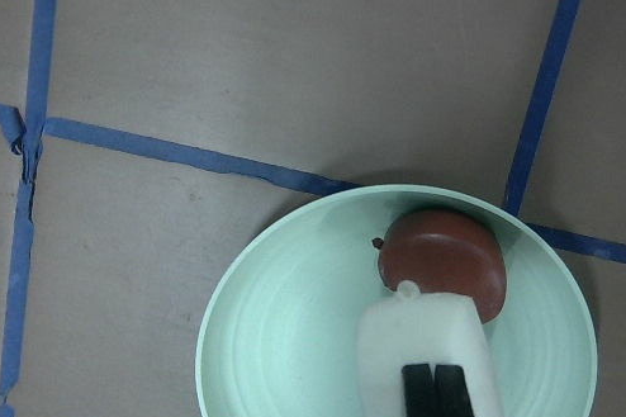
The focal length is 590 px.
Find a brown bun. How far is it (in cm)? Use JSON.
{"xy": [442, 259], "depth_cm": 26.3}
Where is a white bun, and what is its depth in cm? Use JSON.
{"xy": [427, 351], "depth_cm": 17.1}
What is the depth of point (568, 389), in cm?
30.1
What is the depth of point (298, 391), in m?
0.314
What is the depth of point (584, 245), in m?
0.305
